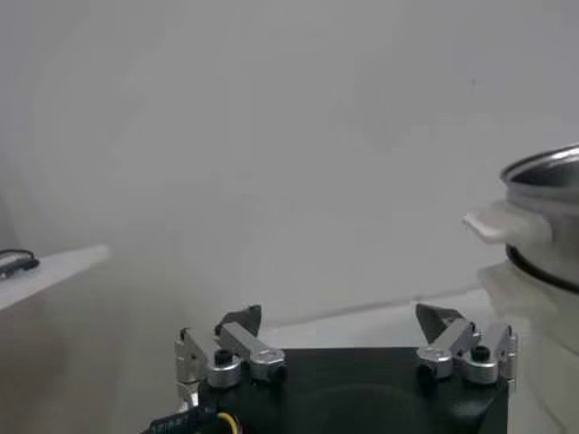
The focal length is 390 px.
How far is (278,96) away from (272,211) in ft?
0.596

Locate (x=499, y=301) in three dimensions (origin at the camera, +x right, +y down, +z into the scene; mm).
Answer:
(174, 70, 307)

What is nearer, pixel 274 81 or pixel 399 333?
pixel 399 333

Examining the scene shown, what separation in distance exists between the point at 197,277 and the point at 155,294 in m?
0.088

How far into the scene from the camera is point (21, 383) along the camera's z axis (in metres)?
0.798

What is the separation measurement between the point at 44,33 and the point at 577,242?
0.769m

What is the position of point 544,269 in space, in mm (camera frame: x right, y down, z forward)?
(197, 40, 282)

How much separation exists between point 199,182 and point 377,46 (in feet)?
1.144

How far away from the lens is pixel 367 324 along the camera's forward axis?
58.8 centimetres

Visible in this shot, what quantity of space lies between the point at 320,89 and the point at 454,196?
0.265m

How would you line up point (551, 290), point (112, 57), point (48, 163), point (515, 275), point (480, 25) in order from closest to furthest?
point (551, 290), point (515, 275), point (480, 25), point (112, 57), point (48, 163)

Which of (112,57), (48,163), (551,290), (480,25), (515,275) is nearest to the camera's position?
(551,290)

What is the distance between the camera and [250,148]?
0.625 m

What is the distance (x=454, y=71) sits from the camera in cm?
54.9

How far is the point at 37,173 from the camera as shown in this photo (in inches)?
27.44

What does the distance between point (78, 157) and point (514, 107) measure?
700 millimetres

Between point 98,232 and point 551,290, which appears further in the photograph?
point 98,232

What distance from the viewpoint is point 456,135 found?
566 mm

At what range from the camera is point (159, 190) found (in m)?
0.665

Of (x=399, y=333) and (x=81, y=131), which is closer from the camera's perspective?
(x=399, y=333)

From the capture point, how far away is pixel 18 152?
2.277ft

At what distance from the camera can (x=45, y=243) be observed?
72.3 centimetres

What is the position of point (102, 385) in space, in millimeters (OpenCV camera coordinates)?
(-359, 324, 767)
